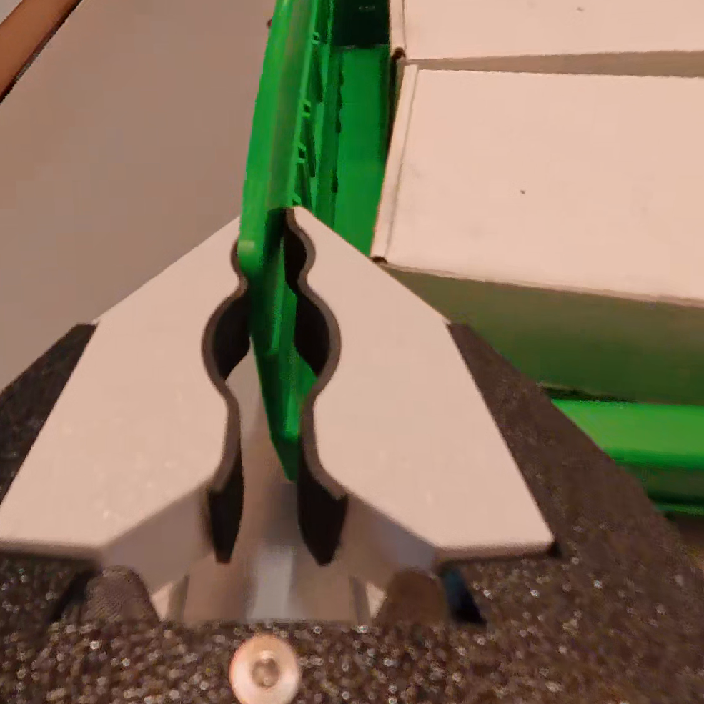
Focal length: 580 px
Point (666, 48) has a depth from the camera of 23.0 cm.
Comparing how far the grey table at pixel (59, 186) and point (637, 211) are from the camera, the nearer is point (637, 211).
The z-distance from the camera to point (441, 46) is 23.5 cm.
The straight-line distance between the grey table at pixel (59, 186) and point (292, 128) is 17.8 cm.
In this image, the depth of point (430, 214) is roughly 17.7 cm.
